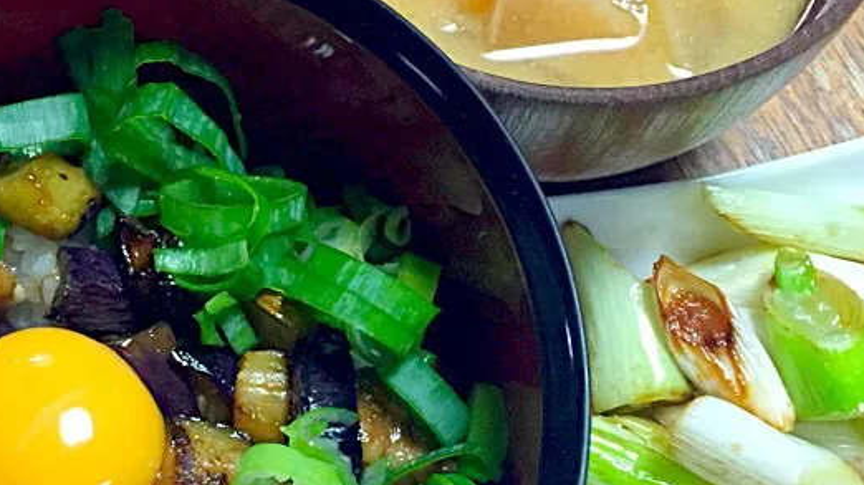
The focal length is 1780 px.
(1) which one is more distant the daikon slice seen at (x=553, y=10) or the raw egg yolk
1) the raw egg yolk
2) the daikon slice
Solution: 2
